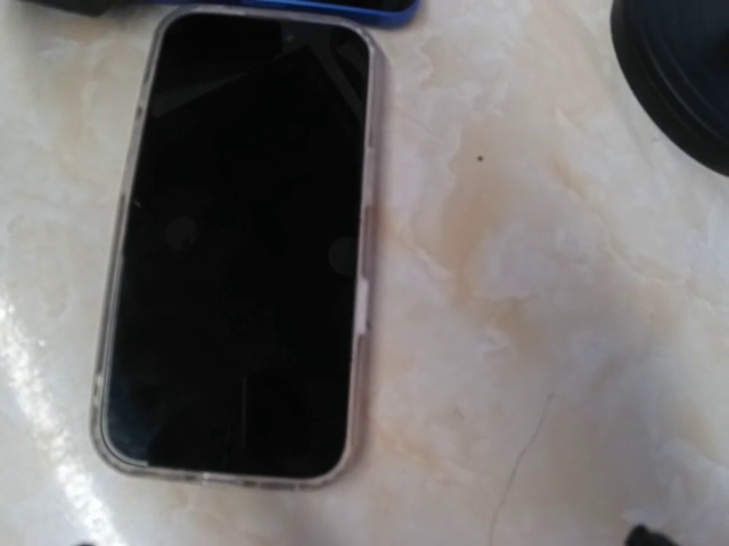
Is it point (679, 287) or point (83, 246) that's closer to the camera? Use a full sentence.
Depth-wise, of point (679, 287) and point (83, 246), the nearer is point (83, 246).
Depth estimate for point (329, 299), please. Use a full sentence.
The z-distance from the camera to point (329, 299) is 16.9 centimetres.
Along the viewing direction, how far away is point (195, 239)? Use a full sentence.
The camera sees point (195, 239) at a depth of 16.8 centimetres.
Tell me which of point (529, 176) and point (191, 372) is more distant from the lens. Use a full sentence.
Comparing how far point (529, 176) and point (191, 372) are from the camera, the farther is point (529, 176).
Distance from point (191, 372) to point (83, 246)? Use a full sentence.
From point (83, 246) to point (191, 372) it is 5.4 centimetres.
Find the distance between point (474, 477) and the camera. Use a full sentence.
The distance between the lens and point (474, 477) is 17.2 centimetres.
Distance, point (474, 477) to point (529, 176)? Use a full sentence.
The distance of point (474, 477) from point (529, 176) is about 10.3 centimetres.
